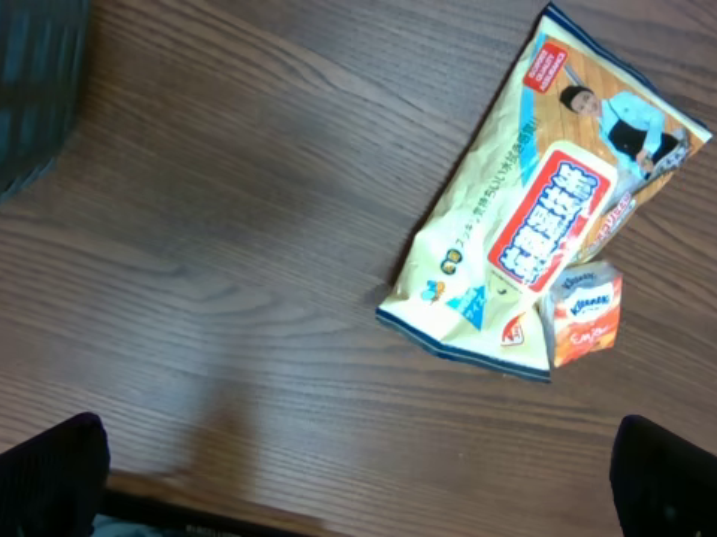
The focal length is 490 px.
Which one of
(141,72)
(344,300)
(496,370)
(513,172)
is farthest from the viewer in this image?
(496,370)

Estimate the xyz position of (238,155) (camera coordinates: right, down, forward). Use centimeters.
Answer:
(-7.9, -7.4, 31.6)

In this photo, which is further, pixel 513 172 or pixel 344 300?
pixel 344 300

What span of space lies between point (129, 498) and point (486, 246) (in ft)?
1.121

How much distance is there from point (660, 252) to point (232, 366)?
0.341 m

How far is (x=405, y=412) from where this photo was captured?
1.300ft

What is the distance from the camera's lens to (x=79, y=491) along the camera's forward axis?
87 millimetres

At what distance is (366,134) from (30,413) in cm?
32.2

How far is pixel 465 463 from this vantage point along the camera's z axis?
42.1 centimetres

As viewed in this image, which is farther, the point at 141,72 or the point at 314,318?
the point at 314,318

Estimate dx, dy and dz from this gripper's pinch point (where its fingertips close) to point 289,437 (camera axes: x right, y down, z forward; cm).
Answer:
(-5.4, 10.3, 29.6)

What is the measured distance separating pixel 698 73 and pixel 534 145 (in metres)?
0.130

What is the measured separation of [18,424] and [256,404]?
0.178m

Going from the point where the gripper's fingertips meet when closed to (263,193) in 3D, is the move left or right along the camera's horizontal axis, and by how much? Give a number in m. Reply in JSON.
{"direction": "left", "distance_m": 0.062}

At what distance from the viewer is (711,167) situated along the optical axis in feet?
1.173

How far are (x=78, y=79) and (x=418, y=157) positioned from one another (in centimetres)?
21.5

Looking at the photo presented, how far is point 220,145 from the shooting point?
0.312 meters

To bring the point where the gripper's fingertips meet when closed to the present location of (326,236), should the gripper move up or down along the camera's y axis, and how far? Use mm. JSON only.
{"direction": "up", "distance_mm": 56}

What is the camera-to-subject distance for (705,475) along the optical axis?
2.78 inches

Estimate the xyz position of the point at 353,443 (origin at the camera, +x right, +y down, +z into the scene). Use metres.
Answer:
(-0.004, 0.145, 0.400)

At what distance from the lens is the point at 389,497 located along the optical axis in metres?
0.424

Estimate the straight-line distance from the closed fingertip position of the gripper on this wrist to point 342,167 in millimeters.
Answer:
253

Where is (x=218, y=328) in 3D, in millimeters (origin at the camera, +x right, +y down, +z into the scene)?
(-102, 44, 353)

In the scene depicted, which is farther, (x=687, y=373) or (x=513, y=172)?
(x=687, y=373)

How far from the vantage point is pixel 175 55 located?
293 millimetres

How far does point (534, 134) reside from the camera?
32.1cm

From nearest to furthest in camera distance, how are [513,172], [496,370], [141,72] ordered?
[141,72] → [513,172] → [496,370]
